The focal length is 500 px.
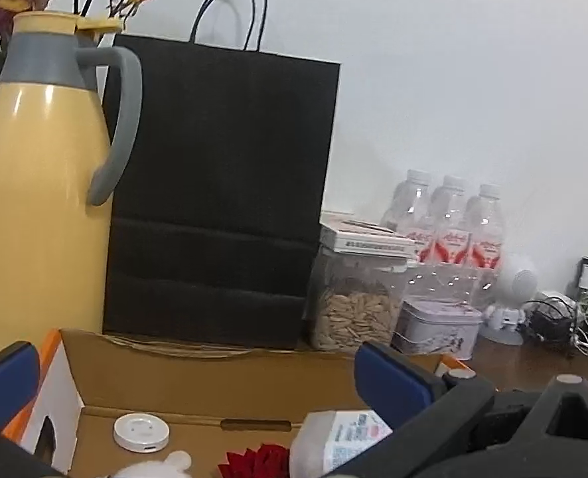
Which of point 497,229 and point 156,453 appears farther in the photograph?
point 497,229

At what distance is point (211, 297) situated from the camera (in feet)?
1.741

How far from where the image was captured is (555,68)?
715 millimetres

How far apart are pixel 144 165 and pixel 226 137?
0.303 ft

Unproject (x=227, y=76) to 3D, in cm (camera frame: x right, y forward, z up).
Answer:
(-6.7, 50.5, 17.3)

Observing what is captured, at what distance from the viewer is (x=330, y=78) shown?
1.681 feet

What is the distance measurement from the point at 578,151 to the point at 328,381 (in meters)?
0.653

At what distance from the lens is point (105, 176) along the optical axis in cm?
35.3

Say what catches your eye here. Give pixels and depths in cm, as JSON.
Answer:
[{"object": "yellow jug", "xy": [36, 205], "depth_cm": 34.1}, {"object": "open cardboard box", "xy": [202, 371], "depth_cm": 35.8}, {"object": "black paper bag", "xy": [221, 205], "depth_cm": 52.3}, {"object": "white round puck", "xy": [142, 432], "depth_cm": 32.1}]

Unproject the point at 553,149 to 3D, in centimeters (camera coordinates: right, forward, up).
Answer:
(44.2, 74.1, 14.1)

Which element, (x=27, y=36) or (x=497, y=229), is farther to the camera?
(x=497, y=229)

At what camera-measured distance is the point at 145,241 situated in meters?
0.509

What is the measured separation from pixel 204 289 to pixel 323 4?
0.400 metres

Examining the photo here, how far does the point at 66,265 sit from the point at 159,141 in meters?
0.189

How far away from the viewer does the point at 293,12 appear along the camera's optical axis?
1.983 ft

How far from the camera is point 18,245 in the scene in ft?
1.118

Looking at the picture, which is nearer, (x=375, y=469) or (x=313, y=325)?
(x=375, y=469)

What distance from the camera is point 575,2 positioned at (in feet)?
2.309
